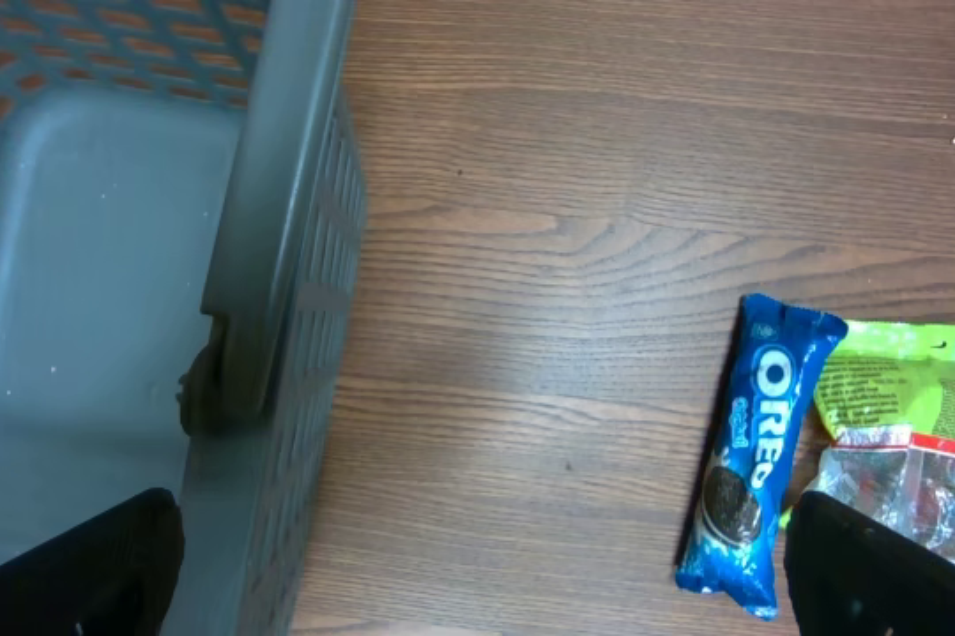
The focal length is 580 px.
Determine whether the basket near (x=138, y=179) or the Oreo pack near (x=789, y=334) is closer to the gripper's fingertip.
The Oreo pack

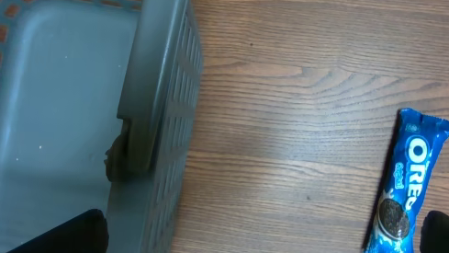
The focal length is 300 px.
Determine whether the Oreo pack near (x=425, y=130) or the grey basket near (x=82, y=42) is closer to the gripper's fingertip.
The Oreo pack

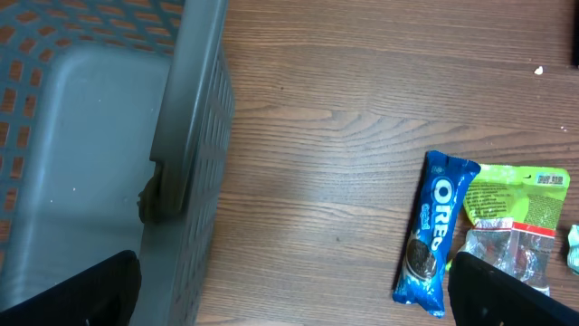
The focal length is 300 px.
Determine whether the Oreo pack near (x=450, y=171) or the grey basket near (x=115, y=86) is closer to the gripper's fingertip.
The Oreo pack

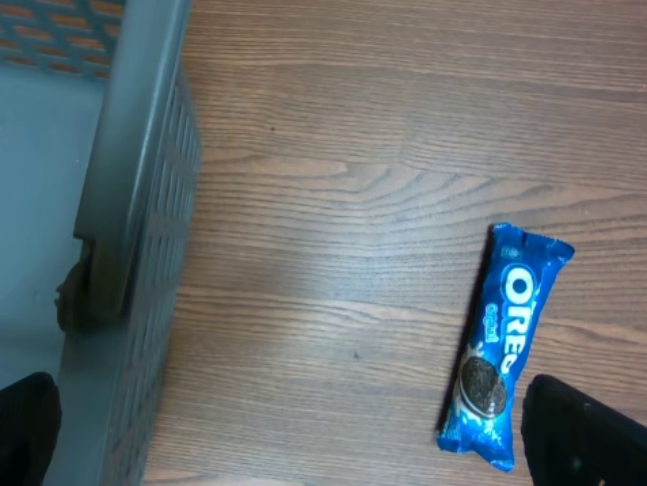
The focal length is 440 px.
Determine whether the grey basket near (x=22, y=125) or the blue packet near (x=529, y=259) is closer to the gripper's fingertip.
The blue packet

